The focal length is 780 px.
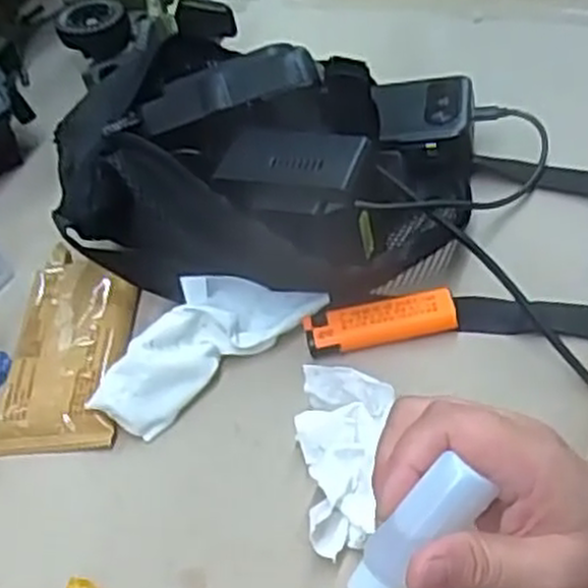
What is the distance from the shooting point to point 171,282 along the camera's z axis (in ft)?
1.501

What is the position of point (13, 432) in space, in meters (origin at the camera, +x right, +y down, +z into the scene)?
(-0.141, 0.074, 0.427)

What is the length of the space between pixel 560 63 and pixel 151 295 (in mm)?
367

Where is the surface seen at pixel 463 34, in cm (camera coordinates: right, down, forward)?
(13.7, -20.0, 65.0)

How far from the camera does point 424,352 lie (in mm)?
414

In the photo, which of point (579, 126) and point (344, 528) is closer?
point (344, 528)

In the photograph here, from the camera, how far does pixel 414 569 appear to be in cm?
23.8

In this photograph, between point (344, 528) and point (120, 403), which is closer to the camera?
point (344, 528)

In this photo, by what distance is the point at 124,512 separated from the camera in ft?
1.262

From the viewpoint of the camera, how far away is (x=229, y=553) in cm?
35.2

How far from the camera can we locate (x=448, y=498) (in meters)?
0.242

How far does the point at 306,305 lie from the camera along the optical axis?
431 millimetres

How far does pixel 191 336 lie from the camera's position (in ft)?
1.390

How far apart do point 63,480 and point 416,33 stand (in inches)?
17.93

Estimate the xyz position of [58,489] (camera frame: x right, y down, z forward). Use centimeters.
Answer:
(-11.6, 10.0, 40.6)

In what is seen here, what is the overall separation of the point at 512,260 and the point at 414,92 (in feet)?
0.503

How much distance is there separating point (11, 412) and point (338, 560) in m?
0.200

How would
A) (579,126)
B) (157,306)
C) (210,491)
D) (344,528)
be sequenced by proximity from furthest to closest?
(579,126) → (157,306) → (210,491) → (344,528)

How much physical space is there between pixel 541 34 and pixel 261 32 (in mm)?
238

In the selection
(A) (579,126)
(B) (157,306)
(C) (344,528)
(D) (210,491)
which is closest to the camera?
(C) (344,528)

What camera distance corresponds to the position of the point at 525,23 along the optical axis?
637 millimetres

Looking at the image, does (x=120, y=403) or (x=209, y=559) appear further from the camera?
(x=120, y=403)

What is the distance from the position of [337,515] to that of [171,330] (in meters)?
0.138
